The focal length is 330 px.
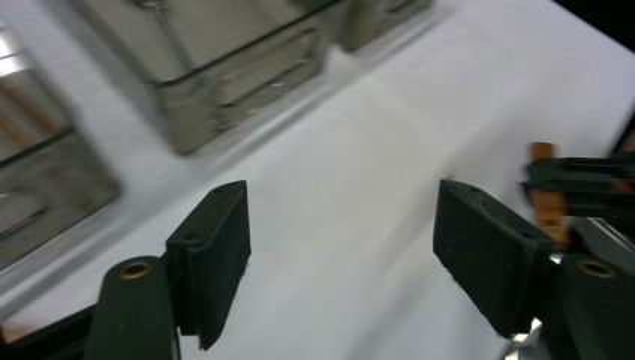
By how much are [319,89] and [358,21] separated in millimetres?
66

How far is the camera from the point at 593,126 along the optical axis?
0.333 meters

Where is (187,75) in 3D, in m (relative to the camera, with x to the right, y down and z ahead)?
(-0.066, -0.053, 0.165)

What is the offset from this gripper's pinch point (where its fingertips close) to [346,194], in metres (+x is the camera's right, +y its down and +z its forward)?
(0.012, 0.003, 0.128)

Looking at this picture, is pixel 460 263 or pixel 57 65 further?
pixel 57 65

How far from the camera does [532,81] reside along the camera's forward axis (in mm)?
346

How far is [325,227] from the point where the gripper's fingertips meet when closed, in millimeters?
117

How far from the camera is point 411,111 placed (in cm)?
29.1

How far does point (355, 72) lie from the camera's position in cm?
29.7

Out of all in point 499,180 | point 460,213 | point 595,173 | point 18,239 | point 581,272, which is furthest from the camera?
point 499,180

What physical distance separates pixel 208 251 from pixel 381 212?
0.187 meters

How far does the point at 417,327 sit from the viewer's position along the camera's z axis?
21.1 centimetres

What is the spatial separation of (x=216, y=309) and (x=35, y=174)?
126 mm

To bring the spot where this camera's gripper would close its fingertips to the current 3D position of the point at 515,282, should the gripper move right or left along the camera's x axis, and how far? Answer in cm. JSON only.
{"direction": "right", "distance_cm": 3.4}

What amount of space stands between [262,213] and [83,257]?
0.352 feet

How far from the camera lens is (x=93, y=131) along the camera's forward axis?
22.1 cm

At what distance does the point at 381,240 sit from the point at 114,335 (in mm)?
198

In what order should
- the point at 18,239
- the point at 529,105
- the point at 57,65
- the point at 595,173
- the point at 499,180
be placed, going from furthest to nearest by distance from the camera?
the point at 529,105 > the point at 499,180 > the point at 57,65 > the point at 595,173 > the point at 18,239

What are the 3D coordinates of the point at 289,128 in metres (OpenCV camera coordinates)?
(-0.022, -0.041, 0.256)

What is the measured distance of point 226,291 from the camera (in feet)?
0.268

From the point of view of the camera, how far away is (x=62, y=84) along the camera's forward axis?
0.231m

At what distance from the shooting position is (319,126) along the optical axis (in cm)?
26.3

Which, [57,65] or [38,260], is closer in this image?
[38,260]

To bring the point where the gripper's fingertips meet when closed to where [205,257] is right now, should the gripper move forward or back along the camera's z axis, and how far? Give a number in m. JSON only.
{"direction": "back", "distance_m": 0.046}

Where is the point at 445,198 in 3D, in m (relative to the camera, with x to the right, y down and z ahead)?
(0.038, 0.005, 0.095)

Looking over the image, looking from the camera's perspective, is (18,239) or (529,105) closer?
(18,239)

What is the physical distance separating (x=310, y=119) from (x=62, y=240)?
7.22 inches
